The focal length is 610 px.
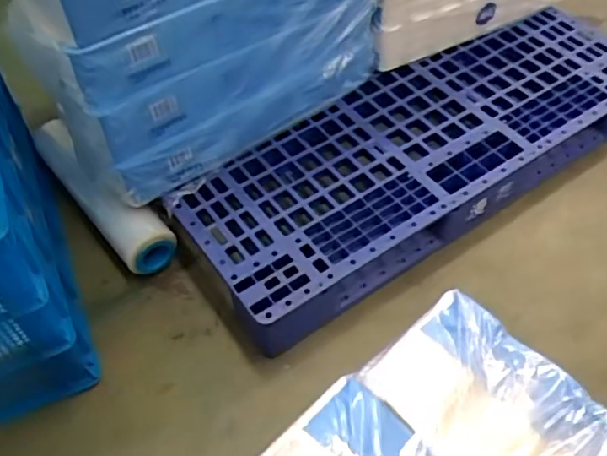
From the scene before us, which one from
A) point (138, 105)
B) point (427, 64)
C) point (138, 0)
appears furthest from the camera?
point (427, 64)

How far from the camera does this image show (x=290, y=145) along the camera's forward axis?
4.988ft

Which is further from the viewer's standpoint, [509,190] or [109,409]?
[509,190]

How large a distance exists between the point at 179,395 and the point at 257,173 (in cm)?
54.5

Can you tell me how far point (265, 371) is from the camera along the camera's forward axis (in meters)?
1.273

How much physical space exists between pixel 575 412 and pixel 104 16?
1.004m

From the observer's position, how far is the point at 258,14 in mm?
1280

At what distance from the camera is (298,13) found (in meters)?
1.336

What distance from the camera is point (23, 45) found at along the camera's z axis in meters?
1.215

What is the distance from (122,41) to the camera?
1160mm

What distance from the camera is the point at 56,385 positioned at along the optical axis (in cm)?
124.4

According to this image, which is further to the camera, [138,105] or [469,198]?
[469,198]

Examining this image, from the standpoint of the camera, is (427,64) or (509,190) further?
(427,64)

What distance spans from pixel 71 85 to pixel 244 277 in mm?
514

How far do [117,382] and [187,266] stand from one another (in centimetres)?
31.1

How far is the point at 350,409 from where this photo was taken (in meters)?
0.488

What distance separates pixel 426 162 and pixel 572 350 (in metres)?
0.538

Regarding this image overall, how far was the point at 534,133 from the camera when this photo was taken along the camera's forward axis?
1535mm

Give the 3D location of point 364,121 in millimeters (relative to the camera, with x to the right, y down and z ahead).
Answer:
(157, -275, 1569)

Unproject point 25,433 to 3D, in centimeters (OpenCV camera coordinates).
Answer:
(-58.1, 43.0, 127.4)

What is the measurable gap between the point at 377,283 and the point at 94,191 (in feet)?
2.299

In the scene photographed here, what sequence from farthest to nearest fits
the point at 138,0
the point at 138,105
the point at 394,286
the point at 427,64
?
the point at 427,64
the point at 394,286
the point at 138,105
the point at 138,0

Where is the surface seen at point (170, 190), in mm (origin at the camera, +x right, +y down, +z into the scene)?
(-306, -86, 1403)
